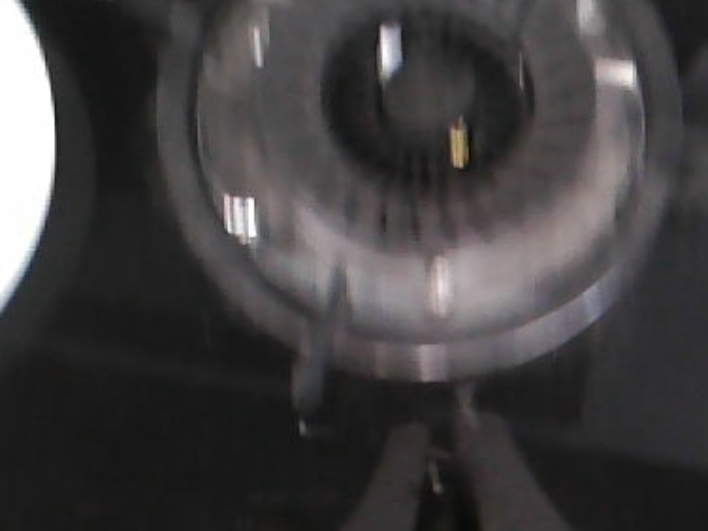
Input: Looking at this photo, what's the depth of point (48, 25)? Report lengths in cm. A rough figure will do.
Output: 34 cm
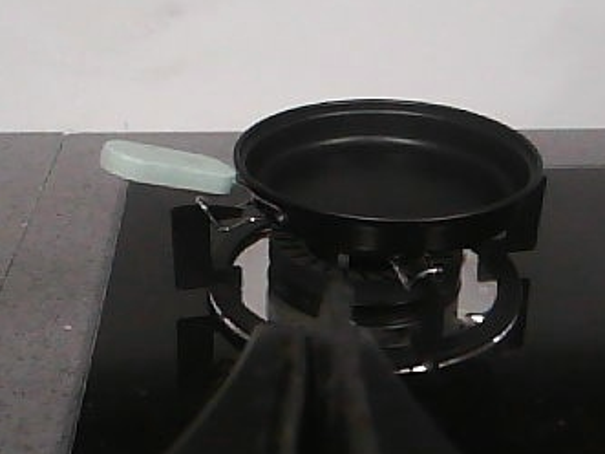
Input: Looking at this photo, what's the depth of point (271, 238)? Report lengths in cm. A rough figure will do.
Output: 50 cm
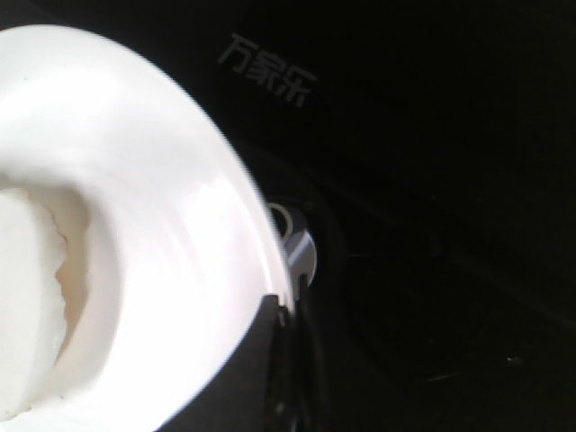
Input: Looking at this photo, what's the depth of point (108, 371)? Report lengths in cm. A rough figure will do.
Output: 16 cm
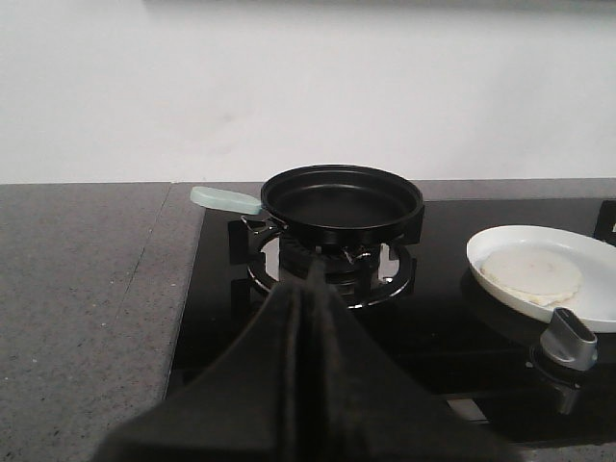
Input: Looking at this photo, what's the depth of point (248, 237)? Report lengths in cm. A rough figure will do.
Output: 48 cm
